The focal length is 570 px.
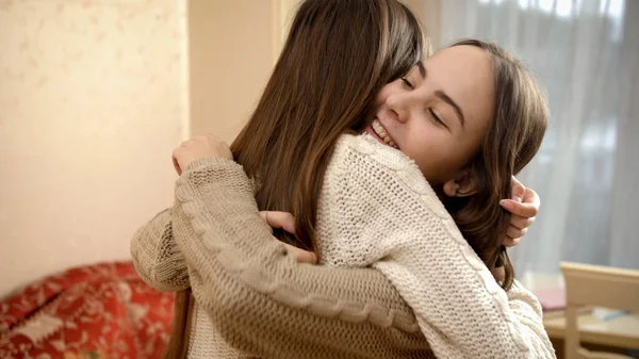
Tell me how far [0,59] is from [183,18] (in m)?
0.83

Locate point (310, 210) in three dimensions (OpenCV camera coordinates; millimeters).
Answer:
(-13, 44, 812)

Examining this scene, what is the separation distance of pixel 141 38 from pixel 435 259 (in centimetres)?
214

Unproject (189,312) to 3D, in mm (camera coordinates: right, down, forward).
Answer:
(-219, 224, 956)

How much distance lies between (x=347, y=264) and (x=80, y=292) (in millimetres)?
1741

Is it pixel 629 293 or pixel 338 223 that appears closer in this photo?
pixel 338 223

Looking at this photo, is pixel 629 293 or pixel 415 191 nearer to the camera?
pixel 415 191

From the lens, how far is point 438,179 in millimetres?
964

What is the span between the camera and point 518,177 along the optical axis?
295cm

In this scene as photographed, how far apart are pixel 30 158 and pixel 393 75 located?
1.76 metres

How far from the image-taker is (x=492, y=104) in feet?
2.99

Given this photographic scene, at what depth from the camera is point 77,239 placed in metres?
2.42

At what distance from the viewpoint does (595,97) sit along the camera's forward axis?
2.76 meters

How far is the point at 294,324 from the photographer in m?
0.68

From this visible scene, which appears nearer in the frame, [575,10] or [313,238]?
[313,238]

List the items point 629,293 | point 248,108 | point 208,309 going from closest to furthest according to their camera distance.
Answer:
point 208,309
point 629,293
point 248,108

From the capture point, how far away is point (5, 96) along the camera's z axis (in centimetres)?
211

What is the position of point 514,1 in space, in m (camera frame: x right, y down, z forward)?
(0.96, -0.87, 2.79)

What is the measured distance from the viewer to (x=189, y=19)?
2.64 metres

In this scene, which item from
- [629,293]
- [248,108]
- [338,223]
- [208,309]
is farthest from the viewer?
[248,108]

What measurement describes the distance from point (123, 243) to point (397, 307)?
211 centimetres

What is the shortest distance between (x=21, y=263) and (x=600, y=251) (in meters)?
2.67

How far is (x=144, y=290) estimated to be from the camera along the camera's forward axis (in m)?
2.35
